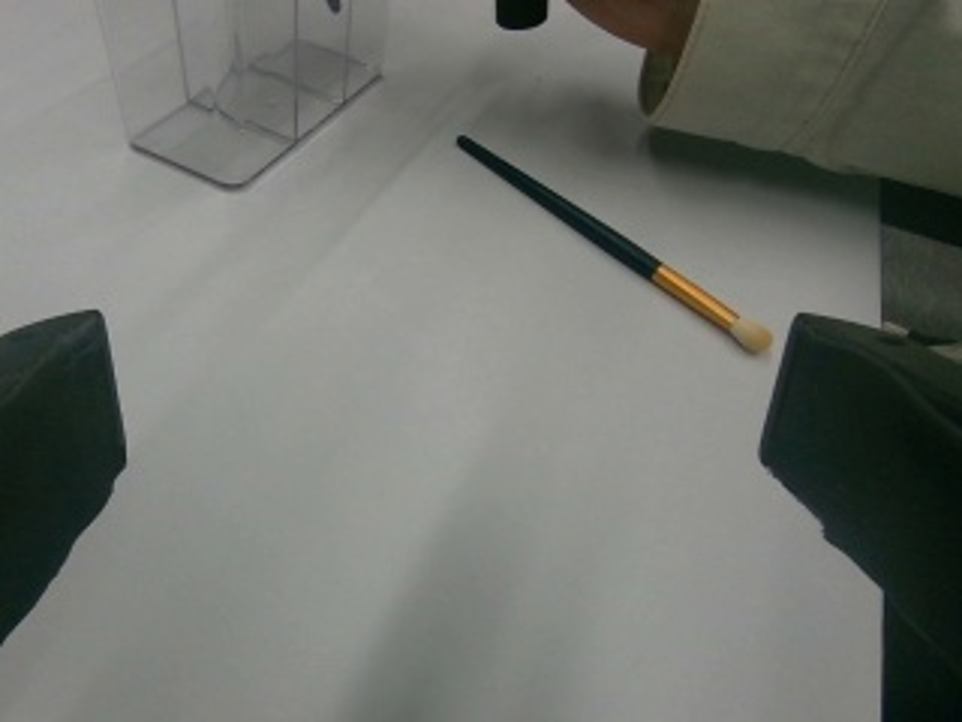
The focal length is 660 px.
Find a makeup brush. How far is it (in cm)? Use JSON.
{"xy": [753, 338], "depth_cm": 23.3}
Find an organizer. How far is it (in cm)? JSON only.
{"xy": [238, 70], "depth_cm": 23.8}
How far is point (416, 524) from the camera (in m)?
0.182
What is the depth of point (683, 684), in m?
0.162
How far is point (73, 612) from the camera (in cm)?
15.7
